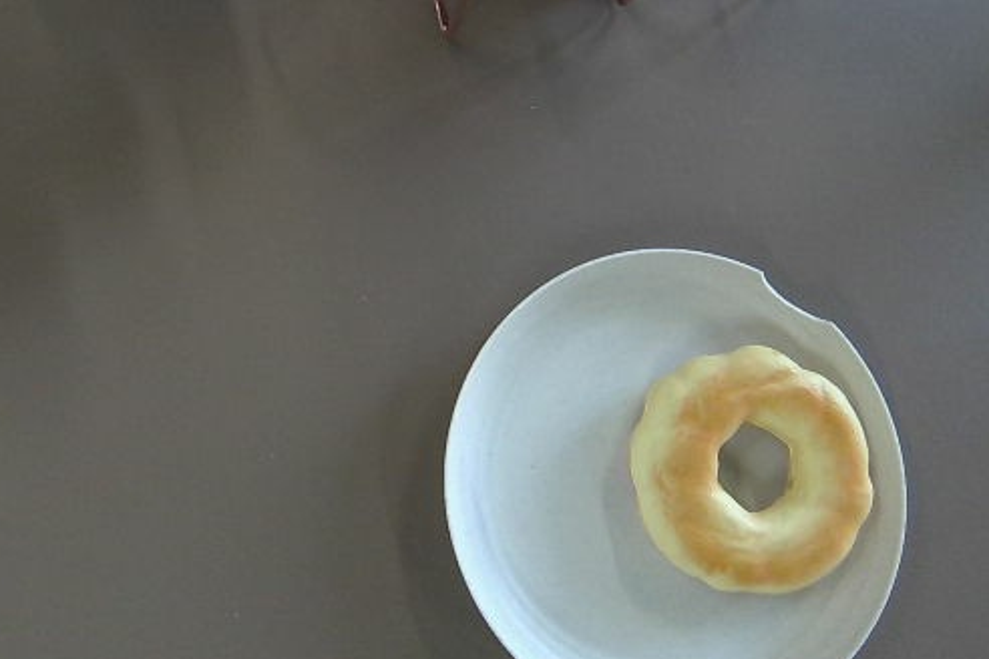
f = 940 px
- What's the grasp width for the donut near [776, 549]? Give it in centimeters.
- about 9.9 cm
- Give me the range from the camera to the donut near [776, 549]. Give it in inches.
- about 15.4 in
